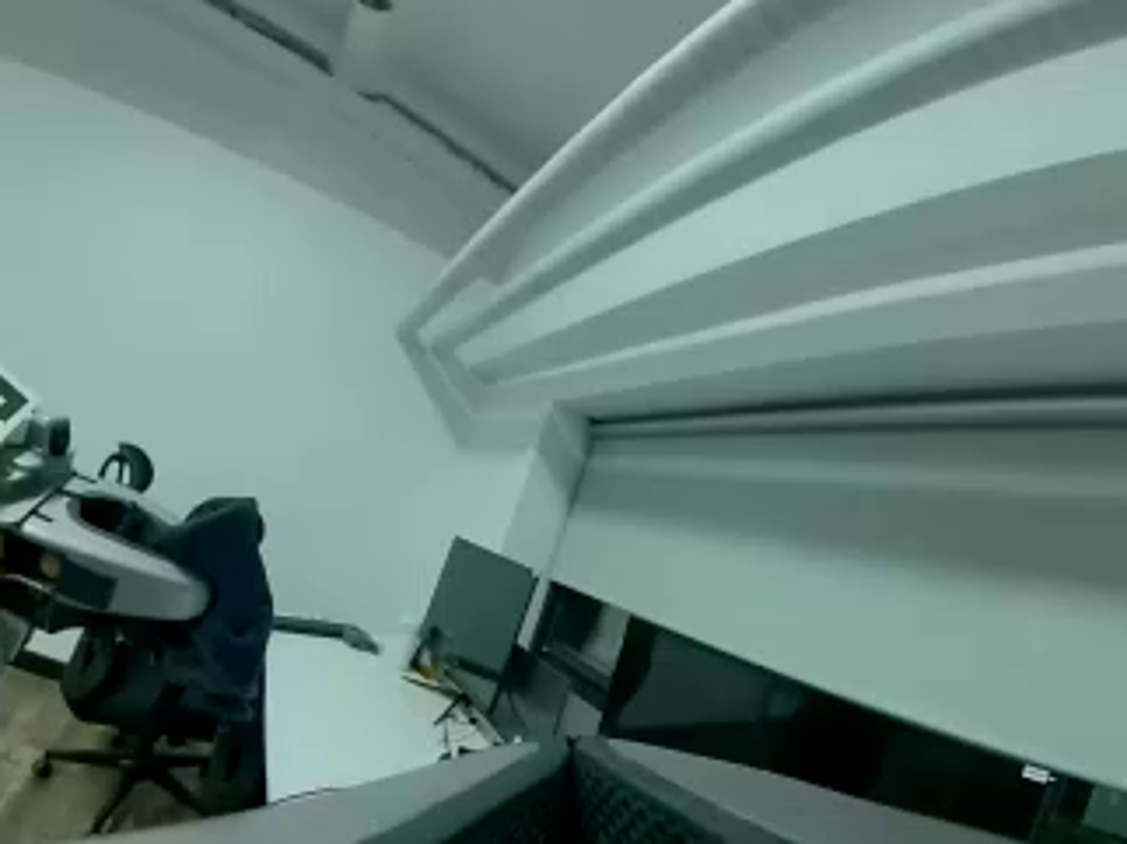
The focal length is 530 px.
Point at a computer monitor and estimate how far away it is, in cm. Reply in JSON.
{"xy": [484, 593], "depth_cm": 143.3}
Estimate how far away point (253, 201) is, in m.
2.008
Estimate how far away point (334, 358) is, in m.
2.246
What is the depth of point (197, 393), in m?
1.923
